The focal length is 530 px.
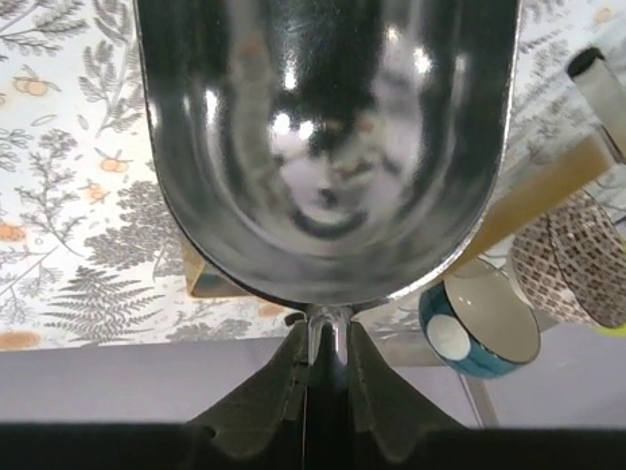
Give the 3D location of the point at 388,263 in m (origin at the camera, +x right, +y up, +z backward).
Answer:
(0.014, -0.005, -0.096)

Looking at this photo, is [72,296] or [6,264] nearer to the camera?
[6,264]

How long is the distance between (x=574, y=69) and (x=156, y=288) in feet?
1.188

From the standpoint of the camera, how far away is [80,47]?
0.813ft

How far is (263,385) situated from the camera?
9.1 cm

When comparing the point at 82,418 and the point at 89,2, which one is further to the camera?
the point at 82,418

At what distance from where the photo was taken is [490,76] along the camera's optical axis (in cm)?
8.7

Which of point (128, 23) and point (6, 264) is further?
point (6, 264)

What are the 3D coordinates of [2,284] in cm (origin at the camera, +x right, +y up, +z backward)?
(-23.1, -3.7, -39.7)

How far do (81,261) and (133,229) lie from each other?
54 mm

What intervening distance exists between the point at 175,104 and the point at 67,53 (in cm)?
19.3

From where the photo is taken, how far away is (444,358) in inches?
17.63

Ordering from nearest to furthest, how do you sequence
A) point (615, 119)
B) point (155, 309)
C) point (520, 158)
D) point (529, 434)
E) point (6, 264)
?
point (529, 434) < point (615, 119) < point (6, 264) < point (520, 158) < point (155, 309)

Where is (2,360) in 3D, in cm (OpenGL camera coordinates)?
(-30.4, -12.3, -52.0)

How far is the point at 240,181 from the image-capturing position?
0.311 feet

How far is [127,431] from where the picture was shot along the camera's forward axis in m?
0.034

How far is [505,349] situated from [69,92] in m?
0.371

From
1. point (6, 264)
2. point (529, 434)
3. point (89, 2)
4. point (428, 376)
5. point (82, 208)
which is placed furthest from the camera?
point (428, 376)

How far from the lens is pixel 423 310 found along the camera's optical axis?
1.514 feet

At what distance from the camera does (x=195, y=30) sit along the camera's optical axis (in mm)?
86

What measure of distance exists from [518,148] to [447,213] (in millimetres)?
353

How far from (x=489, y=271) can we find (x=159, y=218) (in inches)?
12.19

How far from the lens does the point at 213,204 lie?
95 millimetres
